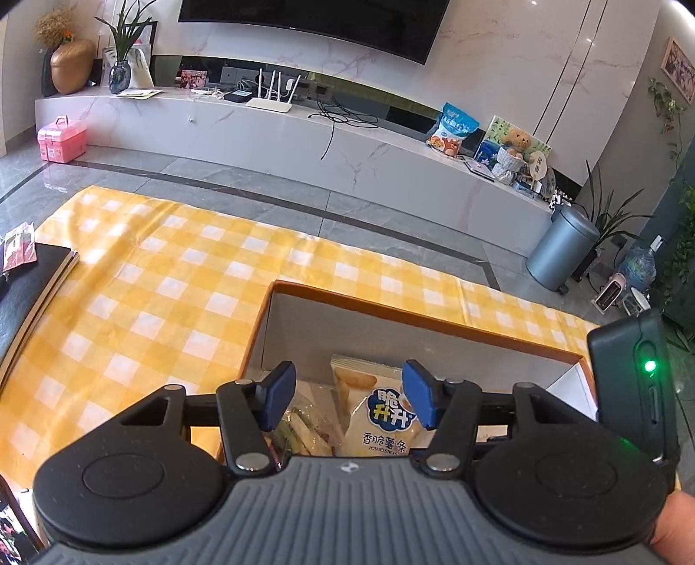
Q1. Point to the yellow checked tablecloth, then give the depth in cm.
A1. x=143, y=296, 31 centimeters

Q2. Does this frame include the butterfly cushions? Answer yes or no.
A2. No

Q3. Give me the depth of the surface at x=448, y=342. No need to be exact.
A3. Approximately 25 centimeters

